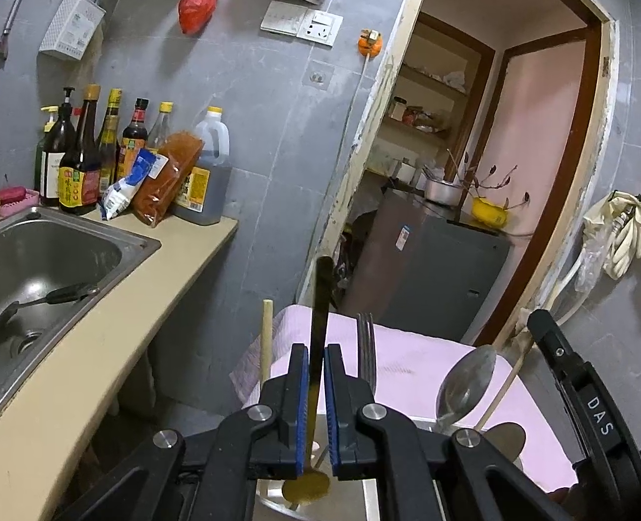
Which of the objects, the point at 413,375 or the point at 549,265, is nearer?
the point at 413,375

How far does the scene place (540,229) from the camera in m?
0.849

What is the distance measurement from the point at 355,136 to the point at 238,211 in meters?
0.328

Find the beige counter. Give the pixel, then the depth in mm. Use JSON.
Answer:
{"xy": [72, 376], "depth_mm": 204}

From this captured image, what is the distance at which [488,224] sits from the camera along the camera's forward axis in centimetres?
124.5

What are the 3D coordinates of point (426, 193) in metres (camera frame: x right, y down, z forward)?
(0.530, -0.338, 1.435)

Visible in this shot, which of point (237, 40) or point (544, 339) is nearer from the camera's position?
point (544, 339)

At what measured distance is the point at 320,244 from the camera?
75.7 cm

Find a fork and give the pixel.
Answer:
(365, 346)

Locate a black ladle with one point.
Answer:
(50, 298)

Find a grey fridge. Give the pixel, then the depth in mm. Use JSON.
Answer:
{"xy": [429, 272], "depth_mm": 1181}

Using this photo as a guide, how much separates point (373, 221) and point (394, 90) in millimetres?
980

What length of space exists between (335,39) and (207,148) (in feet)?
1.237

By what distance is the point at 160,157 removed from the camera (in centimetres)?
54.4

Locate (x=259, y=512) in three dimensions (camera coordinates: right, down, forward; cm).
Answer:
(-2.5, 10.6, 9.4)

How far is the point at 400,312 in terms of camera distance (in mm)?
1248

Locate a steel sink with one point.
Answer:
[27,277]

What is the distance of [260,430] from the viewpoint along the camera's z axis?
70 millimetres

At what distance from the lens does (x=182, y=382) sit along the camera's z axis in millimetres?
921

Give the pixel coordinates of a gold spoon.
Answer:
[320, 326]

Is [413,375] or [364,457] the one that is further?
[413,375]

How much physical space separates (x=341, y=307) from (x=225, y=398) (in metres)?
0.983

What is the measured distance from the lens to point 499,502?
45 mm
